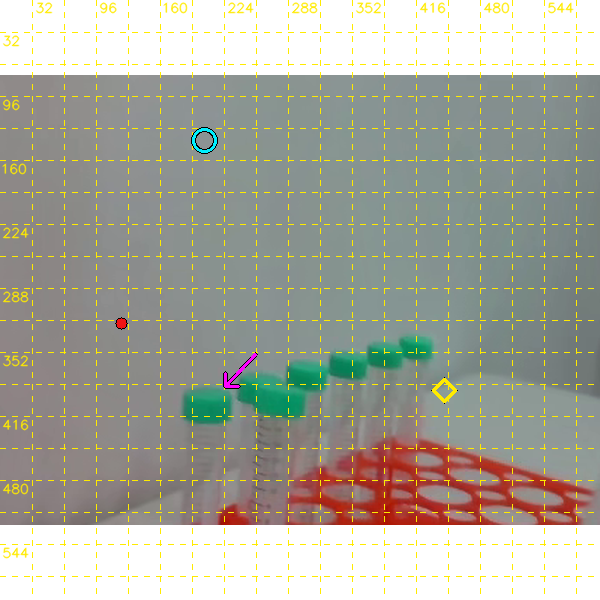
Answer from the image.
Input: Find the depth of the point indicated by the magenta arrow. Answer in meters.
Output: 0.581 m
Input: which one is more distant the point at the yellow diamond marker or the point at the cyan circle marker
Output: the point at the yellow diamond marker
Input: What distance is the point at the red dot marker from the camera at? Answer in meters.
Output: 0.500 m
